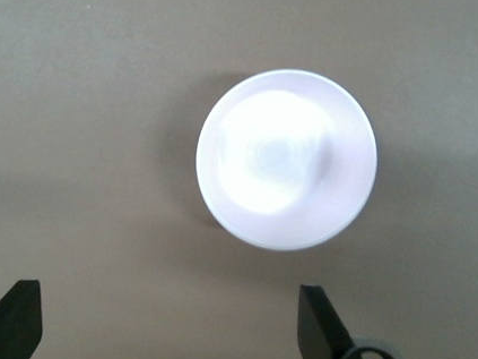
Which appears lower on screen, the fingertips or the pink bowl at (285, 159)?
the fingertips

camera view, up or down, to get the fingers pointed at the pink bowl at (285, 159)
up

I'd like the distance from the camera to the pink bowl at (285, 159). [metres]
0.328

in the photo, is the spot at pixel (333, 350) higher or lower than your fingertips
lower

